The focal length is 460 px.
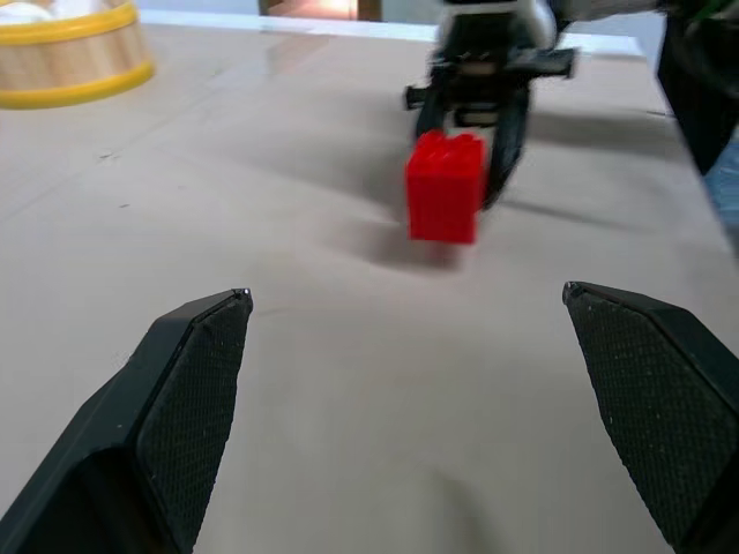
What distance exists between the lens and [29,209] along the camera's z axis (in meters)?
0.283

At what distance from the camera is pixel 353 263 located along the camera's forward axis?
0.225m

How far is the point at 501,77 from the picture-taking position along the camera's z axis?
0.792 feet

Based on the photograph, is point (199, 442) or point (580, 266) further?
point (580, 266)

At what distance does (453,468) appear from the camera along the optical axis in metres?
0.142

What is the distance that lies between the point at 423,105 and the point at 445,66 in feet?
0.083

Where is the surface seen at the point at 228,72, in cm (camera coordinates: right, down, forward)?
(-15.3, -22.4, 48.9)

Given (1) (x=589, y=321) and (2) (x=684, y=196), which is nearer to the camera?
(1) (x=589, y=321)

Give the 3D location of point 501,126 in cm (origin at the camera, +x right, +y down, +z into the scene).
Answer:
(6.8, -7.8, 23.3)

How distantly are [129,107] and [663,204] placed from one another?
1.440ft

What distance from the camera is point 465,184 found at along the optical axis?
0.618ft

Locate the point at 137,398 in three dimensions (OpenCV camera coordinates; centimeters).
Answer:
(-3.1, 1.6, 6.1)

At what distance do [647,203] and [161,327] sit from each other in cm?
27.7

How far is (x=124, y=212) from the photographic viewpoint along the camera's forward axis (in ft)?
0.896

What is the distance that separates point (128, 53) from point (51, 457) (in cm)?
48.9

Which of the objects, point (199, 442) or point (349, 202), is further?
point (349, 202)

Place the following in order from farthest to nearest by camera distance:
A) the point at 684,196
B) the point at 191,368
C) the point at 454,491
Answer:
the point at 684,196 > the point at 454,491 > the point at 191,368

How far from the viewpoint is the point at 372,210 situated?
0.853 ft

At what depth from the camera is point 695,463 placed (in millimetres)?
62

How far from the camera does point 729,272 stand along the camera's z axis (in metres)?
0.216

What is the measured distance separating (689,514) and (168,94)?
498mm

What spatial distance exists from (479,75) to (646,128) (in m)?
0.183

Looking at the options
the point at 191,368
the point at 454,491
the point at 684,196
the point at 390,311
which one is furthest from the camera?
the point at 684,196
